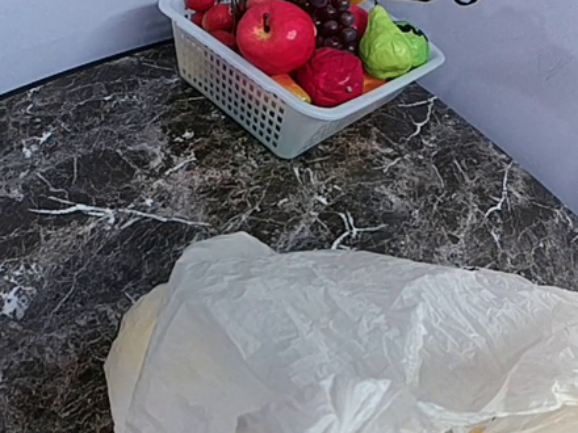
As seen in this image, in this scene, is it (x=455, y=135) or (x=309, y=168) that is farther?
(x=455, y=135)

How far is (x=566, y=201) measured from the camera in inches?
28.92

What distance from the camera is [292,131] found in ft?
1.496

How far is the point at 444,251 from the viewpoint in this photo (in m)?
0.496

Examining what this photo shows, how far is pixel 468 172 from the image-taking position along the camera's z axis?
0.620m

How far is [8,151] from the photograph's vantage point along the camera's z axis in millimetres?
391

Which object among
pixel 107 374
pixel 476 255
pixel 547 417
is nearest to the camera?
pixel 547 417

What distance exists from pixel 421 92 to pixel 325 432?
28.91 inches

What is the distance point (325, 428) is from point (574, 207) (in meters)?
0.833

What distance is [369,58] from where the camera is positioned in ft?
1.640

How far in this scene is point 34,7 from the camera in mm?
415

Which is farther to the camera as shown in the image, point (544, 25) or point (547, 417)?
point (544, 25)

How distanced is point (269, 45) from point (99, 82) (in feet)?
0.772

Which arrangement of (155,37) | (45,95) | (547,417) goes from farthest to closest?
(155,37), (45,95), (547,417)

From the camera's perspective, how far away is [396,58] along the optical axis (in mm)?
489

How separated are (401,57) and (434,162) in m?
0.175

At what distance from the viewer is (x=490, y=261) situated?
1.678 ft

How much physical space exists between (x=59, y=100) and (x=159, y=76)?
0.134 metres

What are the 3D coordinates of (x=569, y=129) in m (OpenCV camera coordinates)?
(0.492, -0.152, 0.675)

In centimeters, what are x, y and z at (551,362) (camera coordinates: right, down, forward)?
(7.9, 4.4, 11.6)

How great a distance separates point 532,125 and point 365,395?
78.0 cm

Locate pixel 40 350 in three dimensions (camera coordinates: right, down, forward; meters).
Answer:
(-0.186, 0.101, 0.292)

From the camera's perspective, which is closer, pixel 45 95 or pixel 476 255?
pixel 45 95
